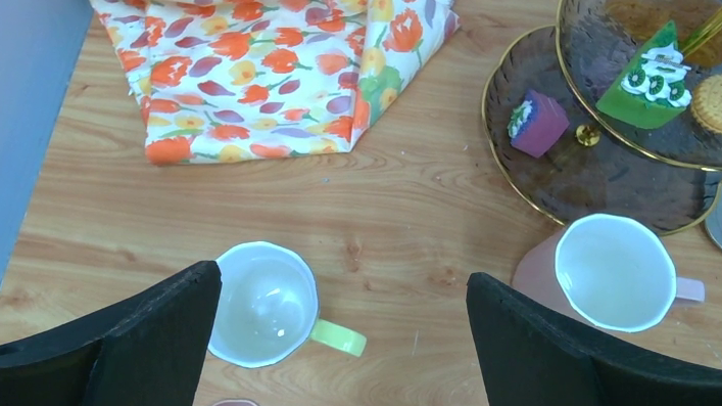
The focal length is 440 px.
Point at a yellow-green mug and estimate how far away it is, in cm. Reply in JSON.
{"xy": [266, 323], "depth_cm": 38.9}
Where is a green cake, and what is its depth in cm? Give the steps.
Location: (647, 96)
Endpoints: (630, 60), (686, 106)
Span in pixels = sqrt((686 - 630)^2 + (106 - 60)^2) = 72 px
True span ≈ 4.8 cm
Distance = focal length * true span / span in pixels = 440 * 4.8 / 72 = 29.3 cm
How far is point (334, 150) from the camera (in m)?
0.435
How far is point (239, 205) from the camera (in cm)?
43.0
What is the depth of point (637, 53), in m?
0.320
